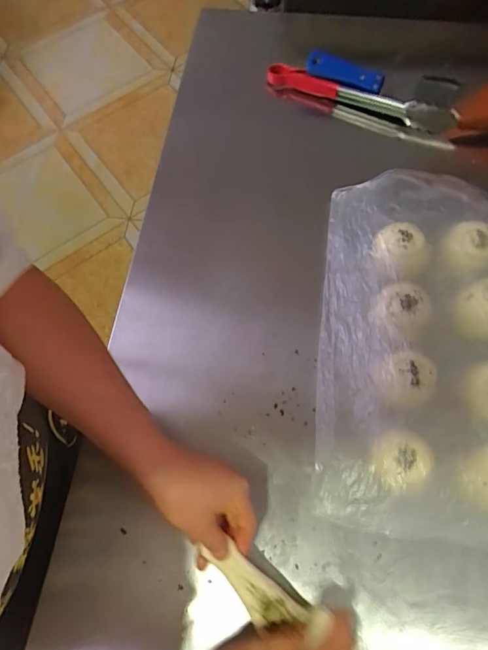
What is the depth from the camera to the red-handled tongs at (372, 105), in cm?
65.3
